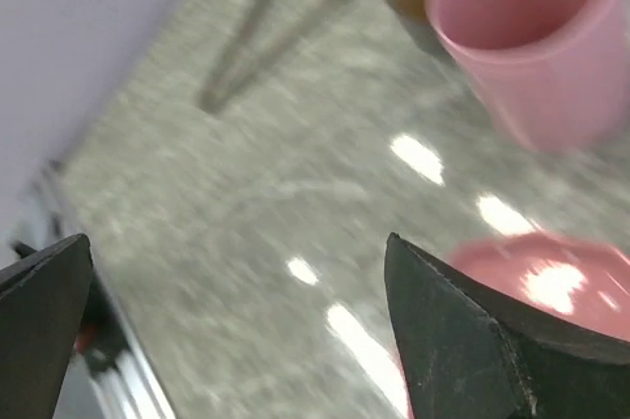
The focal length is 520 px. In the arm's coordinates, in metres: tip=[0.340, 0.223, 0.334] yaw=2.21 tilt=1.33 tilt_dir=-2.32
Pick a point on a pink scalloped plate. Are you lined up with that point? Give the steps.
Pink scalloped plate: pixel (580, 281)
Going straight down, the gripper lands at: (497, 339)
Offset right in the picture ≈ 0.064 m
Offset up in the picture ≈ 0.036 m
Picture right, in the arm's axes = (cos(yaw), sin(yaw)) = (cos(2.21), sin(2.21)) = (-0.597, 0.803)
Picture up, in the arm's axes = (-sin(yaw), cos(yaw)) = (-0.803, -0.597)
Move = offset right · picture right + offset up · picture up = 0.064 · (-0.597, 0.803) + 0.036 · (-0.803, -0.597) = (-0.067, 0.030) m
Goal = tip + move = (0.340, 0.223) + (-0.067, 0.030) = (0.273, 0.253) m
Distance to move = √((-0.067)² + 0.030²) = 0.073 m
Lined up (within 0.02 m)? 0.073 ≥ 0.02, so no
